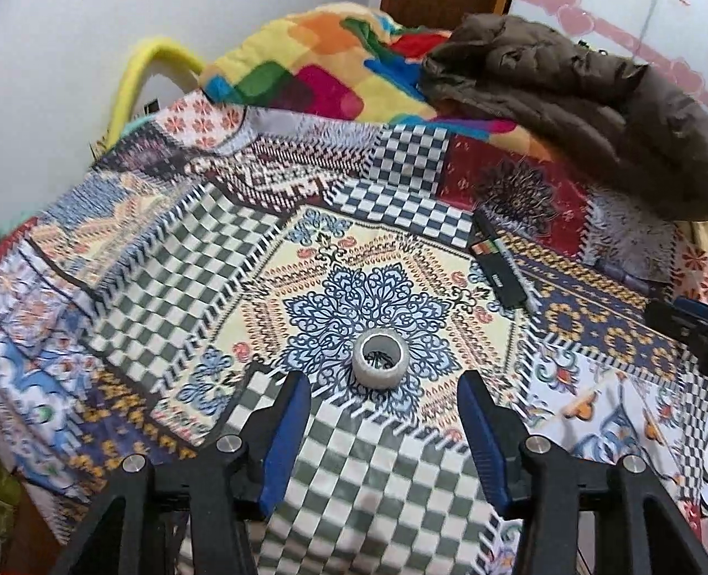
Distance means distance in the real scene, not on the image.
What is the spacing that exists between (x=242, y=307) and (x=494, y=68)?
50.5 cm

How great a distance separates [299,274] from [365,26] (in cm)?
66.6

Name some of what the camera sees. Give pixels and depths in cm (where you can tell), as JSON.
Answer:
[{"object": "patchwork bedspread", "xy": [162, 290], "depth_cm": 26.6}, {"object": "brown padded jacket", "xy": [588, 97], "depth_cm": 31.0}, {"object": "small white tape roll", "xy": [381, 359], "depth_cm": 23.1}, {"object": "yellow hoop", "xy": [136, 73]}, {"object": "bright colour-block blanket", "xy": [318, 63], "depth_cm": 50.2}, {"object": "black flat case", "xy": [500, 274], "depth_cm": 28.7}]

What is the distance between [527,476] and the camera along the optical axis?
63 millimetres

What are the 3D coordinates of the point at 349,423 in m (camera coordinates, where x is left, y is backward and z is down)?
(0.004, -0.210, 0.089)

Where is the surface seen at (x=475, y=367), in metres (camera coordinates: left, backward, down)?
(-0.091, -0.239, 0.061)

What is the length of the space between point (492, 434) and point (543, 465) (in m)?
0.018

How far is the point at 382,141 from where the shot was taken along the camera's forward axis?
1.432 feet

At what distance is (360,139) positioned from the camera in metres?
0.456

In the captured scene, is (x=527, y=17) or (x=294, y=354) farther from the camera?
(x=527, y=17)

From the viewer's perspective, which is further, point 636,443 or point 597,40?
point 597,40

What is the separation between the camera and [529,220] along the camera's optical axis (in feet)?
1.301

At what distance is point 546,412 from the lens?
21.6 cm

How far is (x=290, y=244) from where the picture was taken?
30.7 cm

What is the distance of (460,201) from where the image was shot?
424mm

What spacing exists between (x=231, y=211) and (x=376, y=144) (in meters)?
0.224

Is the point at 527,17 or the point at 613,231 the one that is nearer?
the point at 613,231

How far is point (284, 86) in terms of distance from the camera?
0.503 metres
